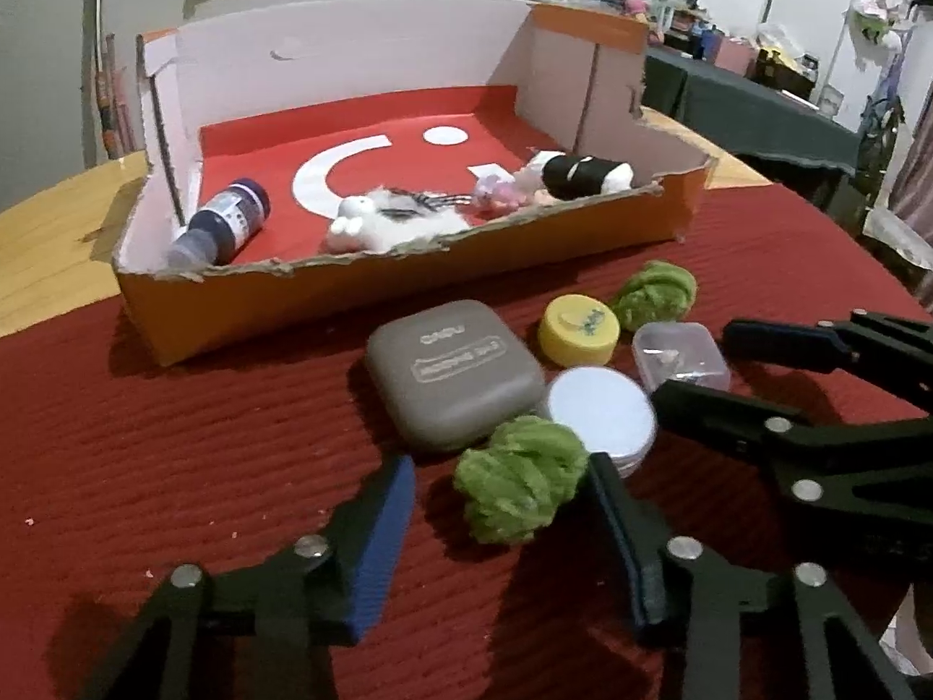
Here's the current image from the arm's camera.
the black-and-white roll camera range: 8.6 inches
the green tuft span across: 1.4 inches
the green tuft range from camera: 4.0 inches
